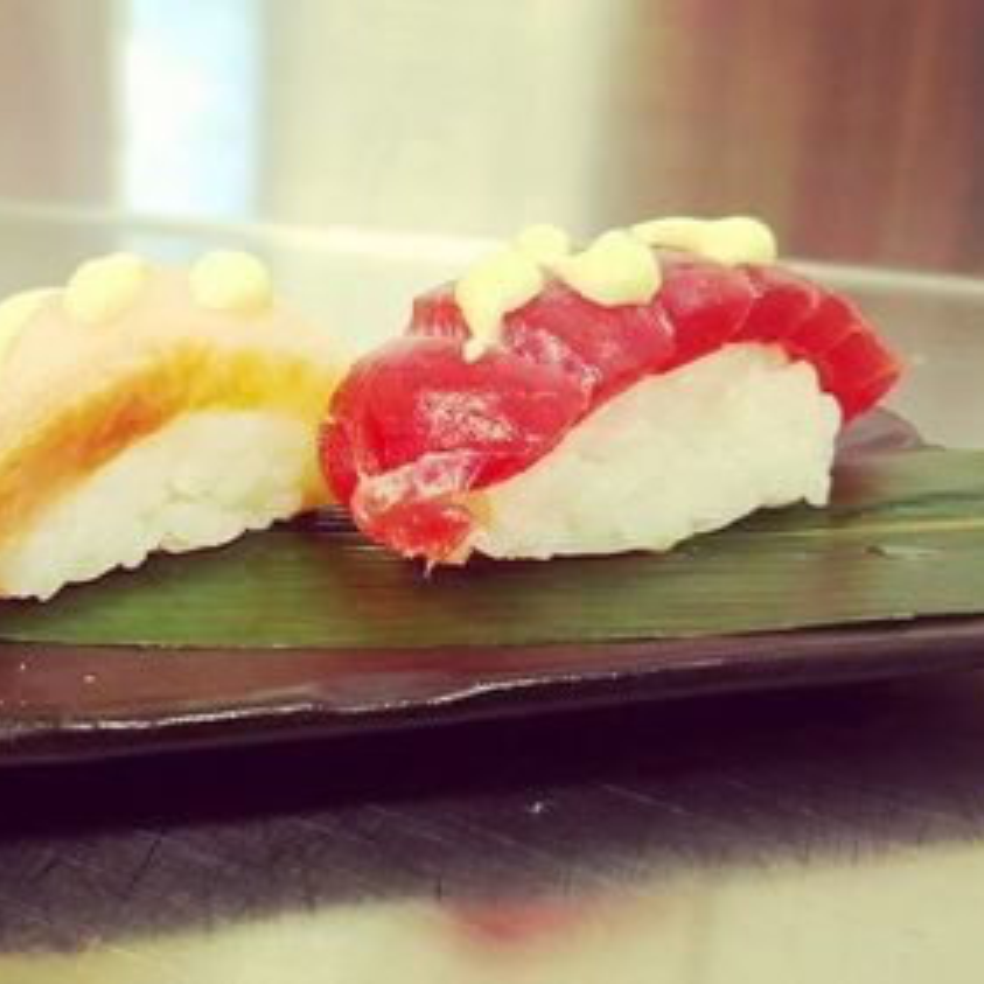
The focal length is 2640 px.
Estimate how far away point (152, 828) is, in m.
0.24
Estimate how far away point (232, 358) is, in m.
0.27
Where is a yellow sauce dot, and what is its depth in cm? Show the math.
Location: (712, 236)
Opposite edges: (632, 229), (775, 246)
Span in pixels = sqrt((775 - 632)^2 + (246 - 229)^2) = 144 px
Actual span ≈ 1.5 cm
Depth = focal length * actual span / span in pixels = 2640 * 1.5 / 144 = 27.5 cm
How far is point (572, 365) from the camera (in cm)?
25.6
